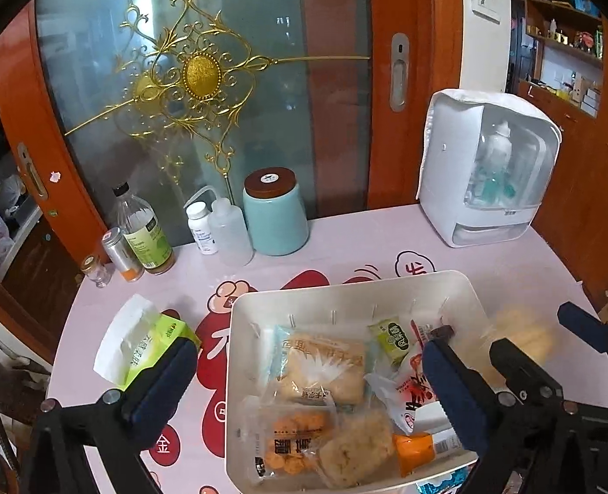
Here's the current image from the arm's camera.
depth of point (x=185, y=307) ... 43 cm
point (x=185, y=307) → point (x=386, y=226) length ... 42 cm
deeper of point (x=477, y=323) and point (x=532, y=262) ... Point (x=532, y=262)
estimated 3D distance, point (x=477, y=323) to point (x=532, y=262) ... 32 cm
viewer distance to point (x=386, y=458) ... 20 cm
measured depth of point (x=386, y=226) ... 54 cm
